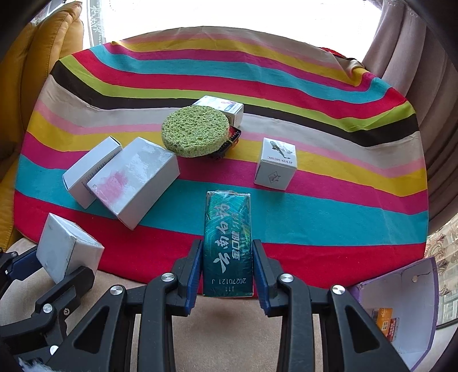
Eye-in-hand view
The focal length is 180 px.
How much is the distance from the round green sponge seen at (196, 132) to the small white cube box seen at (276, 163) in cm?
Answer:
9.1 centimeters.
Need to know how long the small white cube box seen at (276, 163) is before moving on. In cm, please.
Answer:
5.6 centimeters.
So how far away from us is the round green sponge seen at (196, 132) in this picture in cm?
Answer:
17.9 centimeters.
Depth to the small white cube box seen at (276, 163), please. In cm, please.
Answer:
17.2 centimeters.
